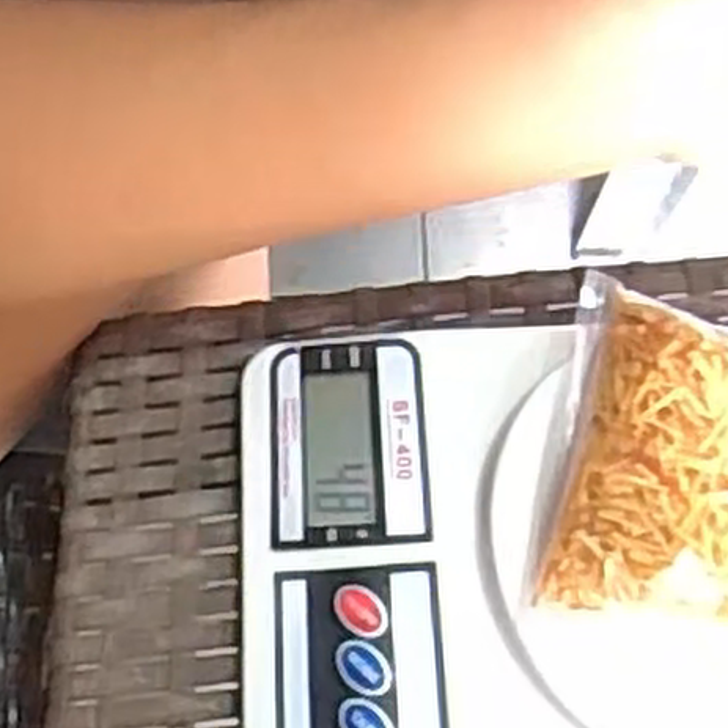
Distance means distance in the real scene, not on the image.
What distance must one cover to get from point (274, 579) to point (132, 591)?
1.71 inches

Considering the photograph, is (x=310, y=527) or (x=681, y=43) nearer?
(x=681, y=43)

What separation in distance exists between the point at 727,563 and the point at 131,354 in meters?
0.186

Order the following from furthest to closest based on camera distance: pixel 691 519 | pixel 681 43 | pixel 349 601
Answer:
pixel 349 601, pixel 691 519, pixel 681 43

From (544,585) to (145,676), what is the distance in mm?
117

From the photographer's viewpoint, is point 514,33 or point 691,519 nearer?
point 514,33

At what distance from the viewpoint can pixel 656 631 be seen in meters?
0.317

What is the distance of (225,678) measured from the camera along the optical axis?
34.7 centimetres

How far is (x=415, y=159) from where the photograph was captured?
0.287 metres

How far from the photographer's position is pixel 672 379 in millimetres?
309

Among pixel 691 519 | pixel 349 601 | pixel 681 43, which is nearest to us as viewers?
pixel 681 43

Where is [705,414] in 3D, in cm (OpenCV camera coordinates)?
(8.5, 1.1, 30.5)

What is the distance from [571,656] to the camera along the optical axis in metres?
0.318

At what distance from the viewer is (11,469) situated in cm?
50.1

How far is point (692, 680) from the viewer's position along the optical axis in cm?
31.6

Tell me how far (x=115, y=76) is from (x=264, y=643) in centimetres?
16.0

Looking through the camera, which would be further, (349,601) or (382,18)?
(349,601)

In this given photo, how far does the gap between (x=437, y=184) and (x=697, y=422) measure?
0.288 ft

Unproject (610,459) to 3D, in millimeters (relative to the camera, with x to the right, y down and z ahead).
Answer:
(62, 23, 308)

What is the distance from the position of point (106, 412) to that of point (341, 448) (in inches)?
3.02

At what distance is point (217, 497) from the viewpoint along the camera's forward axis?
0.363m

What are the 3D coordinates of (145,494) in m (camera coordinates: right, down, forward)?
(-0.066, 0.038, 0.364)

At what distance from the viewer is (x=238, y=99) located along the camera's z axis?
280 millimetres
